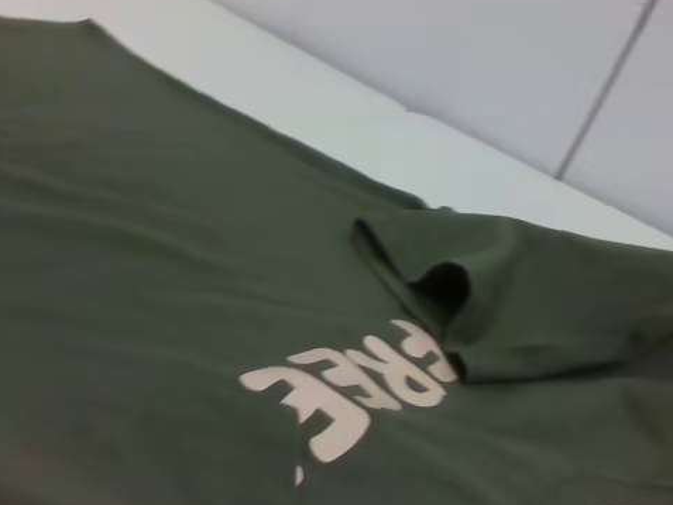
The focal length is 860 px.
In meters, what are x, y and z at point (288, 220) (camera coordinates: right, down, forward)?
(-0.031, -0.020, 0.551)

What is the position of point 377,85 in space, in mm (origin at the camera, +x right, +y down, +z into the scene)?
(48, -198, 1029)

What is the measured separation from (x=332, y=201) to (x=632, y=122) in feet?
1.367

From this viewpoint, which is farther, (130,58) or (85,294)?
(130,58)

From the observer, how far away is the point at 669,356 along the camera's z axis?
0.527m

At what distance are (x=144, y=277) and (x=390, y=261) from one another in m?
0.180

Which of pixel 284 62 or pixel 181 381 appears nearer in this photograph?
pixel 181 381

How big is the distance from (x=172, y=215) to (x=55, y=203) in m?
0.070

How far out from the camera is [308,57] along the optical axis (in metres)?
1.056

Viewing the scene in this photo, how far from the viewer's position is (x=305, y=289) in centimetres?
47.3

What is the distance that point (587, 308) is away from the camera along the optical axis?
1.735 feet

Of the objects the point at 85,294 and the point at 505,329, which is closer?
the point at 85,294

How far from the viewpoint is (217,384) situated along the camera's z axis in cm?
36.1

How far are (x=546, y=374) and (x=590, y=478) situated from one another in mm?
90

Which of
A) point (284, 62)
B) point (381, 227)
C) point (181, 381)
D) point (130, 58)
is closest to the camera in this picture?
point (181, 381)

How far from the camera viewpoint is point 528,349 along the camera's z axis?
1.617 ft

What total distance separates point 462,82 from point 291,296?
578 millimetres

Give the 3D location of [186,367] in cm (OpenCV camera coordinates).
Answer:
(-6.4, 5.0, 36.5)

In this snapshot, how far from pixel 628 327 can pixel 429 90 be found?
1.727ft

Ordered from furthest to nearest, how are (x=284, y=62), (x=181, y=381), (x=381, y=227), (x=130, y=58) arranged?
(x=284, y=62) → (x=130, y=58) → (x=381, y=227) → (x=181, y=381)

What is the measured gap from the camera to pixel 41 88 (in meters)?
0.618

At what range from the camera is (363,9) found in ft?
3.356

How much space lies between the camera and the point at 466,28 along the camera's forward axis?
37.78 inches
